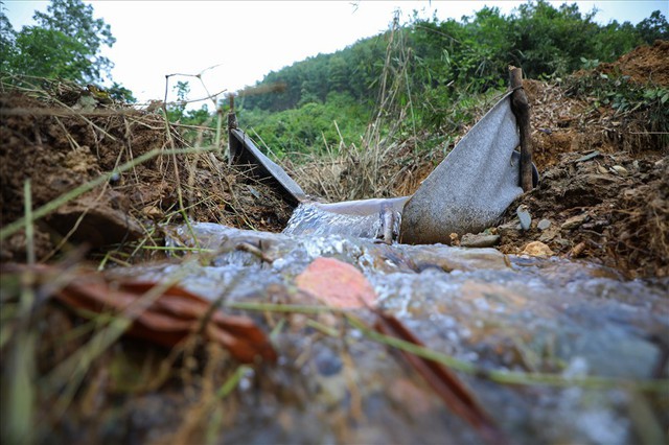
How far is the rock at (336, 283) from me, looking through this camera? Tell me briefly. Its depth is about 58.0 cm.
